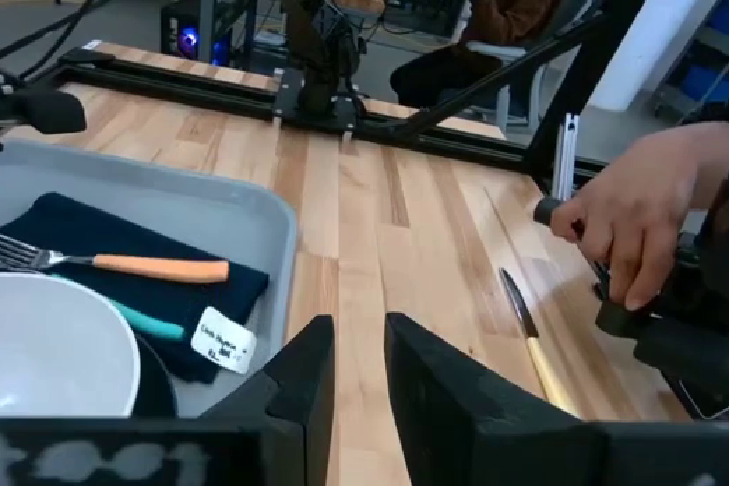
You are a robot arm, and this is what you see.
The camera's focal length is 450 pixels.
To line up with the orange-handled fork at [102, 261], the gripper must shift left.
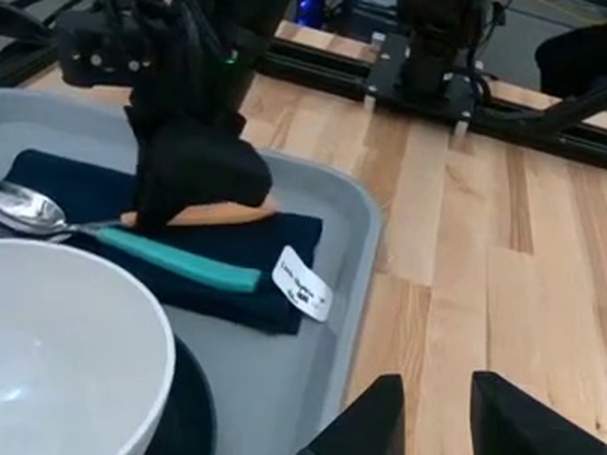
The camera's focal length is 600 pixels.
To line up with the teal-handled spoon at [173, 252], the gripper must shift left.
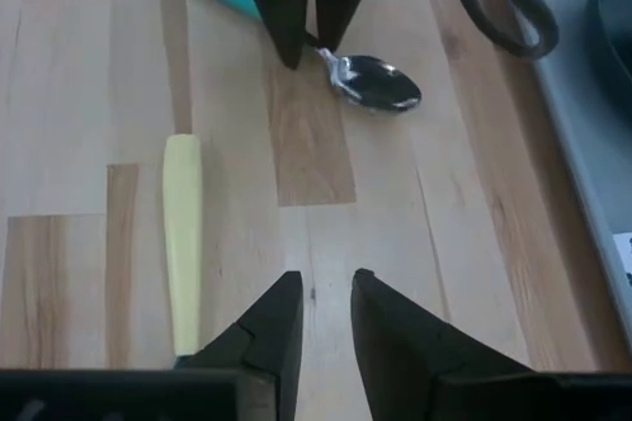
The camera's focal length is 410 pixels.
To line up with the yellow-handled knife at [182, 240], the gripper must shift left.
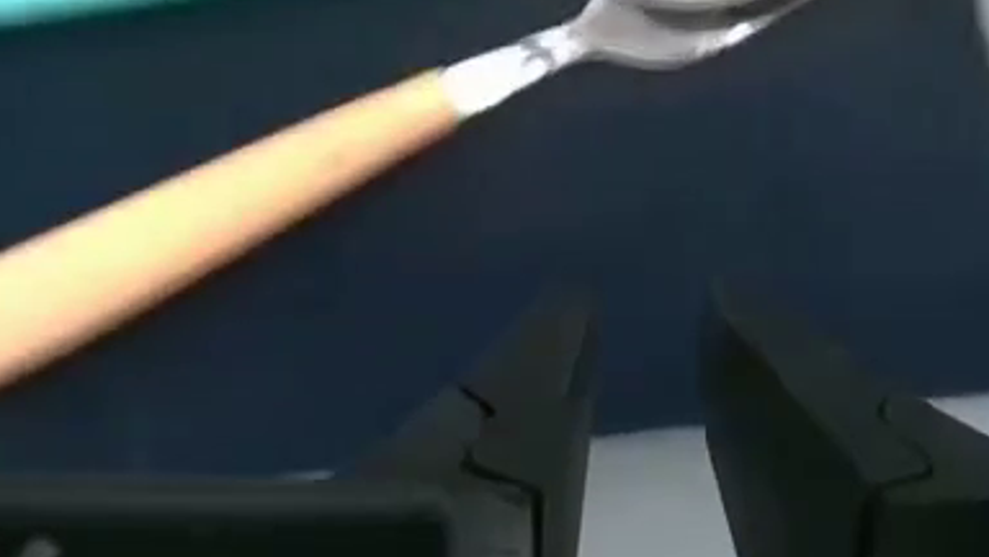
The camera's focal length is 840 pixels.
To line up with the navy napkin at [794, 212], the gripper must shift right.
